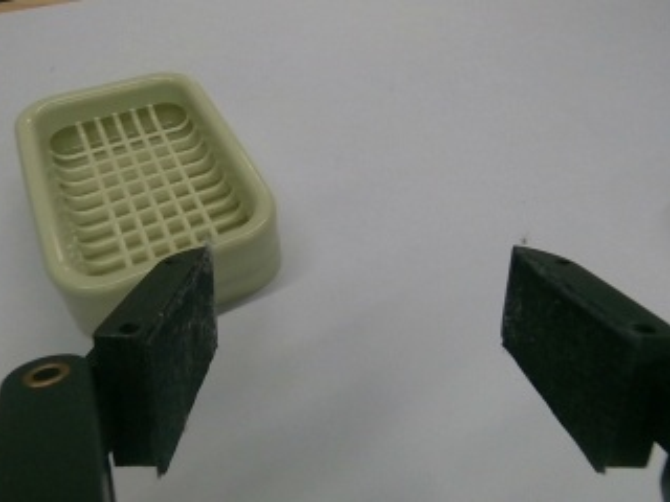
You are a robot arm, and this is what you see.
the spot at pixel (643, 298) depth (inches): 8.0
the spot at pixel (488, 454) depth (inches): 6.2
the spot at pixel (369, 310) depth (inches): 7.4
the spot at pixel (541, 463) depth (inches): 6.2
